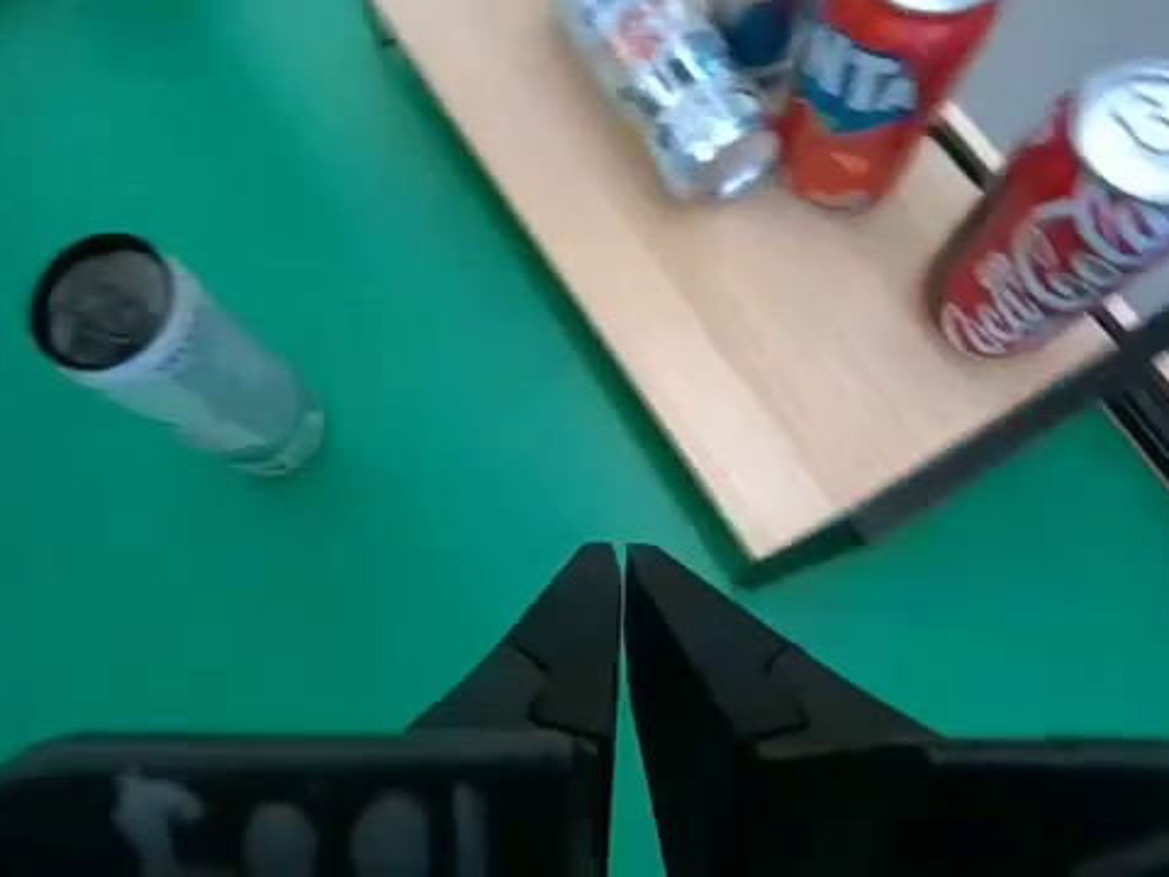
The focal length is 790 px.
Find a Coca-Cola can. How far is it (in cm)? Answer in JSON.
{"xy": [1126, 174], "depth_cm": 24.6}
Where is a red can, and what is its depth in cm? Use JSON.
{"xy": [887, 49], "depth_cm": 28.5}
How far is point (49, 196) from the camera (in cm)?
48.0
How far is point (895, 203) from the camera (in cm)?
38.0
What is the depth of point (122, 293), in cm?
27.9
